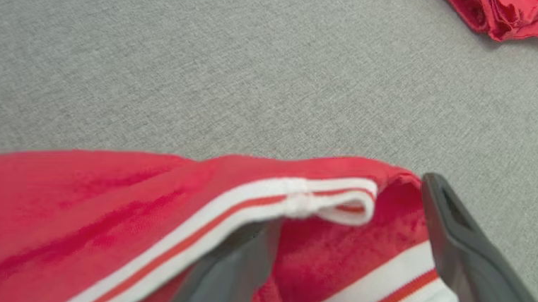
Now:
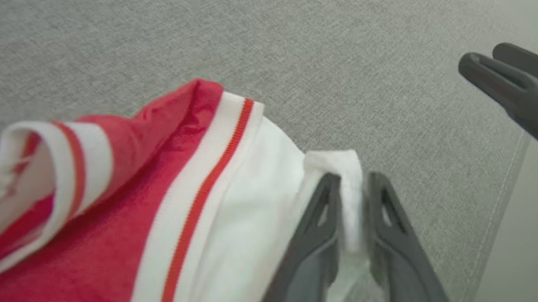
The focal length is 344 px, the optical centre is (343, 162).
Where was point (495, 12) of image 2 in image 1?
out of view
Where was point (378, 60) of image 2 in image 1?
[504, 172]
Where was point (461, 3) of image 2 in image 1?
out of view
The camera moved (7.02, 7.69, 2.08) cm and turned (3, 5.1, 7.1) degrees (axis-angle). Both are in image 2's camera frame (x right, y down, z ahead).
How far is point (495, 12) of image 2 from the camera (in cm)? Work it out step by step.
Same point in image 1: out of view, so can't triangulate
Estimated depth ~ 36.8 cm
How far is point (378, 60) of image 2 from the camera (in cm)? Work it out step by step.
Same point in image 1: (504, 172)
Lens distortion: small
Without the rotation = (504, 172) rotated by (-3, -5.1, -7.1) degrees = (469, 172)
Disparity in y = 172 - 60 = 112 px
Pixels from centre = 172 - 162 = 10 px
Depth = (focal length * move down - pixels from centre * move ahead) / disparity = (344 * 7.69 - 10 * 2.08) / 112 = (2645.36 - 20.8) / 112 = 2624.56 / 112 = 23.4 cm
